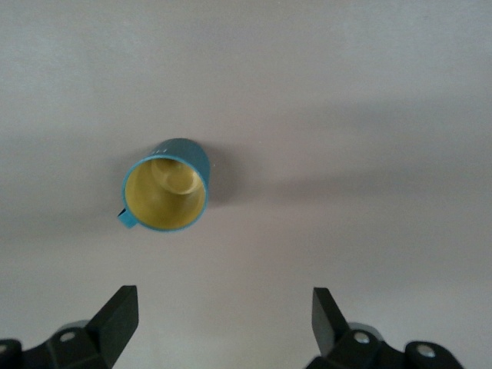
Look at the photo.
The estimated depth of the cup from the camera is 38 cm.
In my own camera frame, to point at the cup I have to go up.
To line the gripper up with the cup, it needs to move 9 cm to the left.
